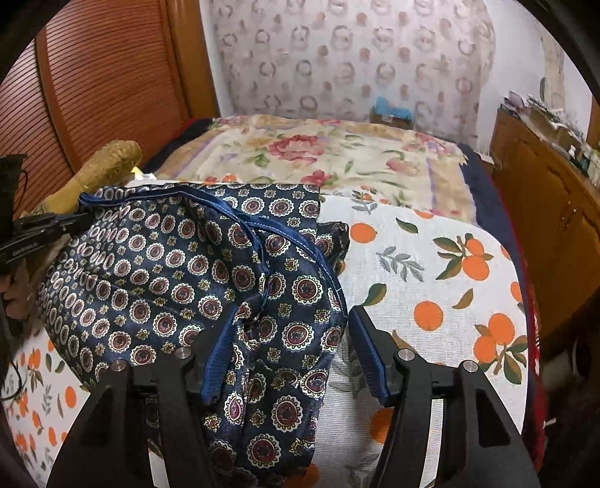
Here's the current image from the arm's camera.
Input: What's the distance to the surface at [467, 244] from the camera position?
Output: Estimated at 150 mm.
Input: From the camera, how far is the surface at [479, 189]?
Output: Roughly 635 mm.
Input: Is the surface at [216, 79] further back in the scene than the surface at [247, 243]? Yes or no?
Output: Yes
